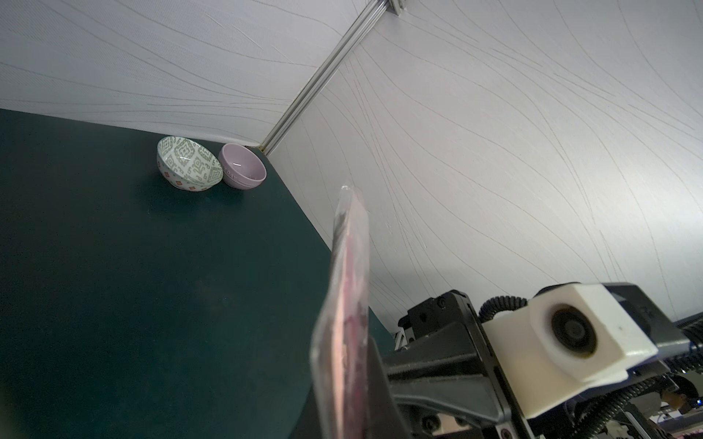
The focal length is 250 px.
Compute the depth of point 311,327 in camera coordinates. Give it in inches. Roughly 20.7 inches
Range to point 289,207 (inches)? Roughly 28.8 inches
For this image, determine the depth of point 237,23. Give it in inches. Roughly 19.0 inches
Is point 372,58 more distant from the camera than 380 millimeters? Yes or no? Yes
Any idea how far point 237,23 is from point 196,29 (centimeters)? Roughly 8.0 centimeters
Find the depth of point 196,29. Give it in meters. Roughly 0.440 meters
